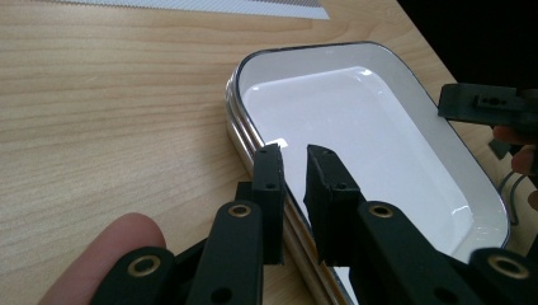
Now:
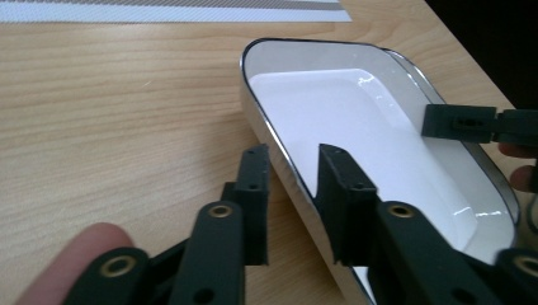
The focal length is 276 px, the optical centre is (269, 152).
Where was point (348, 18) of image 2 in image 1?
[325, 16]
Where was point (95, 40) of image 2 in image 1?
[23, 20]
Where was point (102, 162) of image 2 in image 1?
[25, 177]
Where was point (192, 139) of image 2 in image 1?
[148, 147]
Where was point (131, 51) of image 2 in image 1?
[73, 38]
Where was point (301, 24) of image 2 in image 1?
[277, 19]
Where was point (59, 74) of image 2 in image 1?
out of view
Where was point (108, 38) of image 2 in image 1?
[41, 20]
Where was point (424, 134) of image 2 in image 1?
moved
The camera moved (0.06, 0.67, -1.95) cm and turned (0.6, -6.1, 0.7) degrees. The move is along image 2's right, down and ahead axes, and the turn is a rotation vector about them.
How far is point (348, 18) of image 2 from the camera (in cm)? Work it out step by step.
In image 1: (325, 16)
Lens distortion: small
Without the rotation = (325, 16) rotated by (-0.6, 6.1, -0.7) degrees = (354, 15)
Parallax in x = 354 - 348 = 6 px, too small to triangulate
Depth by eye ≈ 26.7 cm
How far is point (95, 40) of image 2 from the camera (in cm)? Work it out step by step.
In image 1: (23, 20)
Lens distortion: small
Without the rotation = (23, 20) rotated by (-0.6, 6.1, -0.7) degrees = (71, 37)
Parallax in x = 71 - 95 = -24 px
Pixels from centre = 71 - 269 = -198 px
Depth = (focal length · move right - pixels from centre · move ahead) / parallax = (276 · 0.06 - (-198) · (-1.95)) / (-24) = (16.56 - 386.1) / (-24) = -369.54 / (-24) = 15.4 cm
